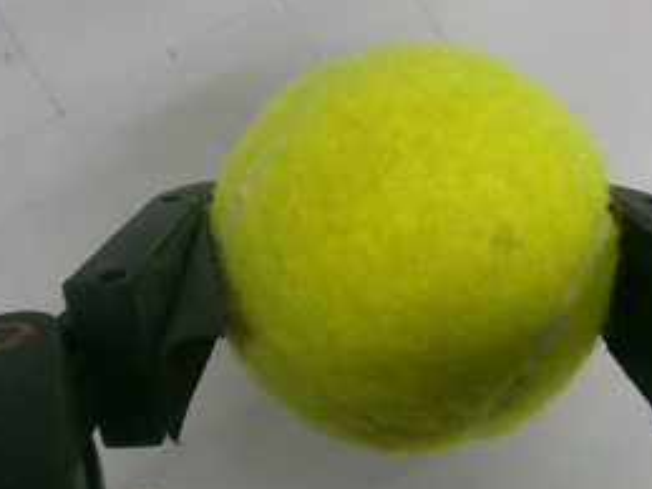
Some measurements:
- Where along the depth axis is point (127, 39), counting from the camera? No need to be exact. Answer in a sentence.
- The image puts point (127, 39) at a depth of 0.14 meters.
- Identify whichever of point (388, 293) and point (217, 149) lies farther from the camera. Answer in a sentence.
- For point (388, 293) versus point (217, 149), the deeper object is point (217, 149).
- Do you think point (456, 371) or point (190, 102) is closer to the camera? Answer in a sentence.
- Comparing point (456, 371) with point (190, 102), the nearer to the camera is point (456, 371).
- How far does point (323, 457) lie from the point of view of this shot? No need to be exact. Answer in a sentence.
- By my estimate, point (323, 457) is 0.14 meters from the camera.
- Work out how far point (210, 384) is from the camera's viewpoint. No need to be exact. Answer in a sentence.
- The camera is separated from point (210, 384) by 0.14 meters.
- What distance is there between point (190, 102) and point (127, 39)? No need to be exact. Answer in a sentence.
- The segment joining point (190, 102) and point (127, 39) has a length of 0.02 meters.
